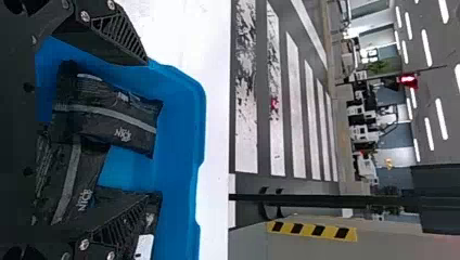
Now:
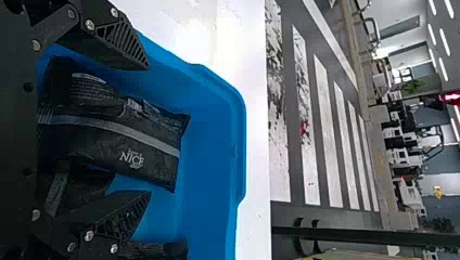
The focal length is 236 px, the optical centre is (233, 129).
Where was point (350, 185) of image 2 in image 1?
[314, 158]
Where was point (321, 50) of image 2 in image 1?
[294, 28]
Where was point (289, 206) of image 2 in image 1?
[256, 177]
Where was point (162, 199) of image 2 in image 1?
[143, 162]
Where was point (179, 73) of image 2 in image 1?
[155, 72]
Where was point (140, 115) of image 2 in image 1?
[127, 103]
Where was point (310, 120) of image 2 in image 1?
[280, 98]
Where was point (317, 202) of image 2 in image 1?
[282, 173]
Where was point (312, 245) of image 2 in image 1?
[276, 210]
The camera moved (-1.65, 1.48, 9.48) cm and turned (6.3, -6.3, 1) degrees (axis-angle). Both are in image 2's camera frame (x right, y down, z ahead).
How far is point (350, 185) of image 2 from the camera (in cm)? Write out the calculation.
In image 1: (314, 158)
Lens distortion: small
Corrected for the turn = (314, 158) rotated by (-6.3, 6.3, -1) degrees = (347, 185)
Shift in x = 347 - 350 = -3 px, too small to triangulate
Depth ≈ 378.8 cm
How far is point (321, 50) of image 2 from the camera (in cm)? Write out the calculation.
In image 1: (294, 28)
Lens distortion: small
Corrected for the turn = (294, 28) rotated by (-6.3, 6.3, -1) degrees = (318, 53)
Shift in x = 318 - 321 = -3 px, too small to triangulate
Depth ≈ 400.1 cm
